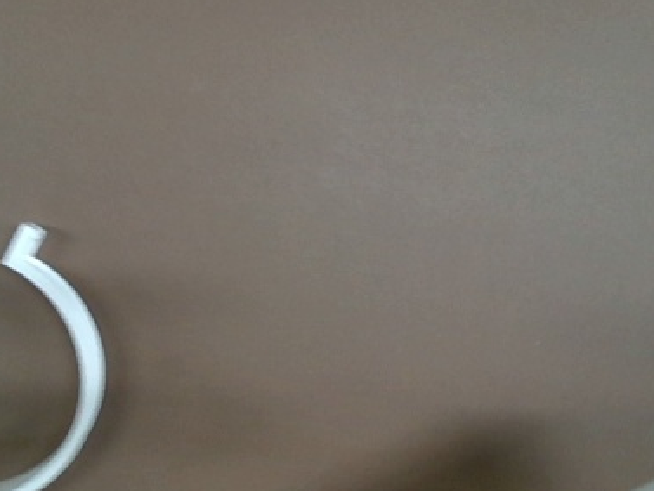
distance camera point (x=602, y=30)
about 17.1 in
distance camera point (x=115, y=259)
about 15.4 in
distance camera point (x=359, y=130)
about 16.2 in
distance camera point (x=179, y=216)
about 15.6 in
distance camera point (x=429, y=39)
about 16.4 in
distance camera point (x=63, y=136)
about 15.1 in
